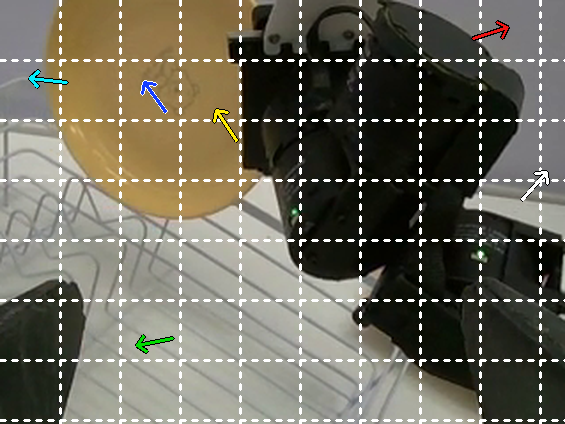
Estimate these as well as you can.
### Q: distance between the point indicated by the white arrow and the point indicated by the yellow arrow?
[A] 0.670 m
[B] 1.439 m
[A]

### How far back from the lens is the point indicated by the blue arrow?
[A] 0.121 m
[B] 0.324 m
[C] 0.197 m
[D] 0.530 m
[D]

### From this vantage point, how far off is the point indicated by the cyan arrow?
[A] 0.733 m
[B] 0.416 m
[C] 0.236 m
[A]

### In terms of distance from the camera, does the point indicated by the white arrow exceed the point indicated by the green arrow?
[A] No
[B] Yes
[B]

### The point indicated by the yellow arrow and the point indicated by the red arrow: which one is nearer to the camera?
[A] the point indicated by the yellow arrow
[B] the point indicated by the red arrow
[A]

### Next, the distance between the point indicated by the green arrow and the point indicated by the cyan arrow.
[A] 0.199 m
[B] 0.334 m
[B]

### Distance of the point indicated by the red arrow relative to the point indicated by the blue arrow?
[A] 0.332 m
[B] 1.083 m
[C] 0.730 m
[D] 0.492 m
[D]

